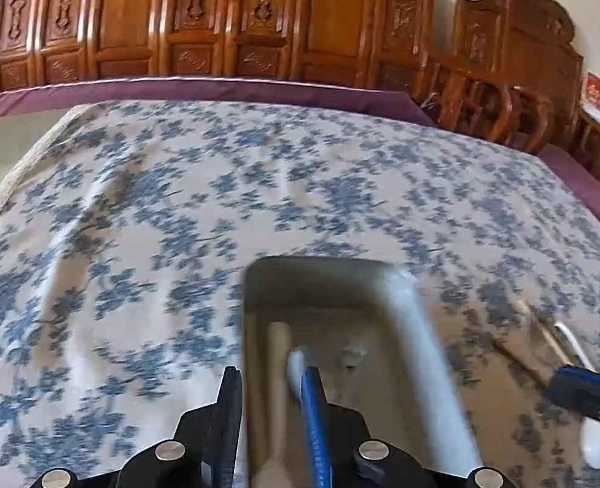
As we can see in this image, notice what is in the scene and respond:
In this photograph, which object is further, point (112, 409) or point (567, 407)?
point (112, 409)

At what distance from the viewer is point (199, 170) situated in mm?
435

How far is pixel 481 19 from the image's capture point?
3.806 ft

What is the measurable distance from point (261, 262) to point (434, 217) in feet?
0.89

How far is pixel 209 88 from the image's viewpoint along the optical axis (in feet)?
3.42

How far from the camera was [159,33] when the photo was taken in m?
1.08

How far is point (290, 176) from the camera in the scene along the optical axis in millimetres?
452

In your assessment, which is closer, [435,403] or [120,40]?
[435,403]

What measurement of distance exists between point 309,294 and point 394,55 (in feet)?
3.99

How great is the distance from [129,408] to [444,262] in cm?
31.9

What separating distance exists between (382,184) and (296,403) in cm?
32.7

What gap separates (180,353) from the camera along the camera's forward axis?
244 millimetres

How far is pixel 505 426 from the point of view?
23.3cm

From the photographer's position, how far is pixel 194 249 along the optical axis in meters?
0.33

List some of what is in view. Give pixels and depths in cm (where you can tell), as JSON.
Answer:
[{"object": "white spoon", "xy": [599, 445]}, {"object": "long white fork", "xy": [297, 369]}, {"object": "grey metal tray", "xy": [335, 276], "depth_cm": 27.2}]

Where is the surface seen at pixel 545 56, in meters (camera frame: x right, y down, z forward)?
(1.050, -0.827, 1.217)

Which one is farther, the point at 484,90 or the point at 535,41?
the point at 535,41

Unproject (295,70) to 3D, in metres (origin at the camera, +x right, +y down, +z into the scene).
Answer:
(-0.009, -0.594, 1.200)
